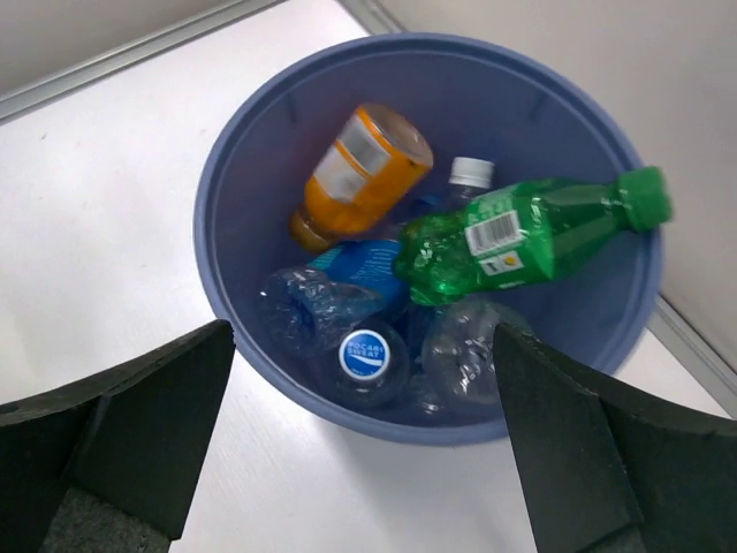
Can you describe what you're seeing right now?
I'm looking down between my two dark gripper fingers into a round blue bin holding several plastic bottles, including a green one and an orange one.
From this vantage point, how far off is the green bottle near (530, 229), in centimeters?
23
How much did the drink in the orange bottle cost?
Can't tell from the photo.
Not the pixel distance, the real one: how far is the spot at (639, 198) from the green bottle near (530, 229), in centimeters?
5
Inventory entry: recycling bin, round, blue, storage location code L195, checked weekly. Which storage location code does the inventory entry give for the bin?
Location code L195.
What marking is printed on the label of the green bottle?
It has a black-and-white barcode.
